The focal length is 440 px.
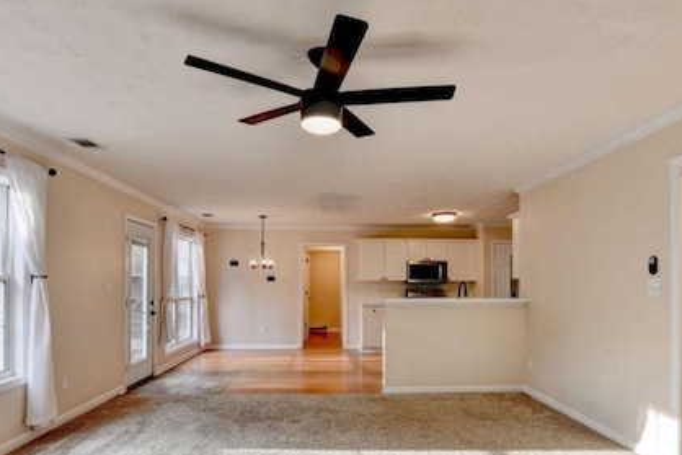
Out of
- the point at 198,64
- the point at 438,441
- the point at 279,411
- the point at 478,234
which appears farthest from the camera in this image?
the point at 478,234

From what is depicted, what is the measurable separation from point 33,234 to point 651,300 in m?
4.63

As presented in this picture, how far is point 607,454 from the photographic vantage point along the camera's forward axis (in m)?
3.11

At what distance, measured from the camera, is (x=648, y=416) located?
3.03 metres

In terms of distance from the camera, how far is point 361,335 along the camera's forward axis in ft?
25.6

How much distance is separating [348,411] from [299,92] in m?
3.25

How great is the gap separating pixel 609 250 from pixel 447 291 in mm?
4949

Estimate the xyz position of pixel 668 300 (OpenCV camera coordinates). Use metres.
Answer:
(2.21, 0.50, 2.92)

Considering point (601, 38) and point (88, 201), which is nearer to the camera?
point (601, 38)

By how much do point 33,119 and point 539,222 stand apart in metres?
4.74

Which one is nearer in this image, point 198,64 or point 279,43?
point 198,64

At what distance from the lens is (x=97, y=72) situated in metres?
2.53

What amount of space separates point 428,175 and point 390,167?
1.82ft

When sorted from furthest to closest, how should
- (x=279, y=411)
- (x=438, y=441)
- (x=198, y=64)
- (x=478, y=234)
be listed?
(x=478, y=234) → (x=279, y=411) → (x=438, y=441) → (x=198, y=64)

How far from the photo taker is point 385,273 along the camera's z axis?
8314 millimetres

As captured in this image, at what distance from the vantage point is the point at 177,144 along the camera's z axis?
375 cm

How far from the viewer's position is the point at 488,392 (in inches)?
197

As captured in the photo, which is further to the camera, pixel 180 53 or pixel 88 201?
pixel 88 201

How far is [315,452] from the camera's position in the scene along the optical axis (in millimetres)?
3178

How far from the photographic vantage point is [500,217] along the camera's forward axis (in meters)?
7.59

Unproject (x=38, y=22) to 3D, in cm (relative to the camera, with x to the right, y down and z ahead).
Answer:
(-132, -89, 206)

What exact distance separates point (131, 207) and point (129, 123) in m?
2.44

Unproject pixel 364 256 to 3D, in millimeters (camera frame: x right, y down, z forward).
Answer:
(450, 581, 8318)
